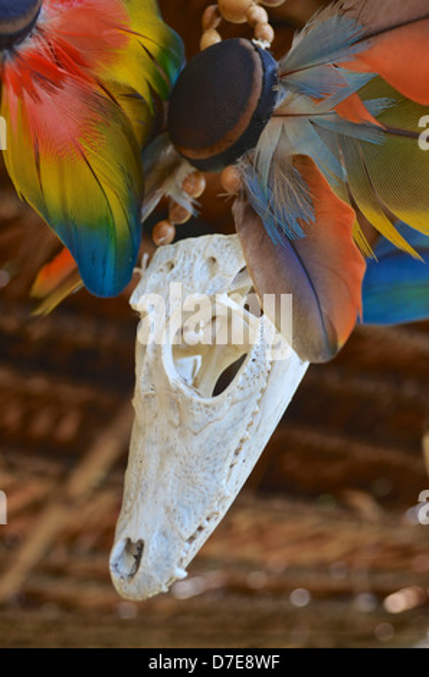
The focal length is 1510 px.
[request] How far is the macaw feather at (308, 268) from me, looking through this camera, in centimeters?
[reply] 37.3 cm.
[request] Find the distance between the black seed disc at (222, 102) and the camera. Give it in centimeters.
[reply] 37.2 cm.
[request] Estimate the distance from the camera to the white skull at (189, 411). Give it in centimeters.
[reply] 36.8 cm.
[request] Roughly how far is the black seed disc at (222, 102) from the point at (428, 193) in the actual scene, in centimeters?
[reply] 5.6 cm.
[request] How far from the camera would you say the point at (163, 388) is, in centimeters?
[reply] 37.5 cm.
[request] Looking at this photo, what's the depth of the point at (428, 193), in centimeters?
[reply] 37.4 cm.
